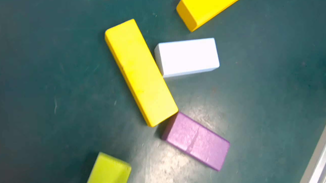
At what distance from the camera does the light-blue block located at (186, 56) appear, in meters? 0.160 m.
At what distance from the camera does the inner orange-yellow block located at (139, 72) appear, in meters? 0.150 m.
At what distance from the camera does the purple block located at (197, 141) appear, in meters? 0.153 m.
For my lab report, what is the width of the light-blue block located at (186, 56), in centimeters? 3.0 cm.
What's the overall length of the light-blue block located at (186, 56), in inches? 2.5 in.
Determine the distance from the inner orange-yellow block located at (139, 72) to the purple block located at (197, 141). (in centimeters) 7.7 cm.
